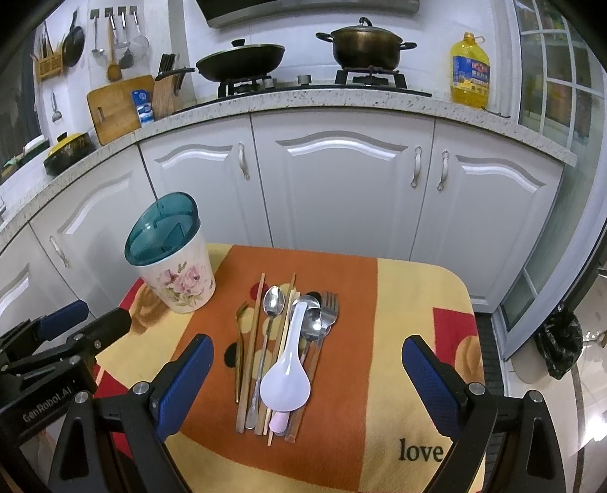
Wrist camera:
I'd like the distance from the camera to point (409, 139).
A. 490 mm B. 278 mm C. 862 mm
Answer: A
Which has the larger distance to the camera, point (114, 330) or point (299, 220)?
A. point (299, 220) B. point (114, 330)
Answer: A
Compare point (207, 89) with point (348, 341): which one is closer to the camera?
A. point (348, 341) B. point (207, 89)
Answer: A
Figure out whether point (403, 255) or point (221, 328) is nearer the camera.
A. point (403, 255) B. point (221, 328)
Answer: B
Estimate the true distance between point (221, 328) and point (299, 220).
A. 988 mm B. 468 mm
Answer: B
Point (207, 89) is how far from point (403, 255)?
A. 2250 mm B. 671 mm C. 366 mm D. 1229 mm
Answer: D
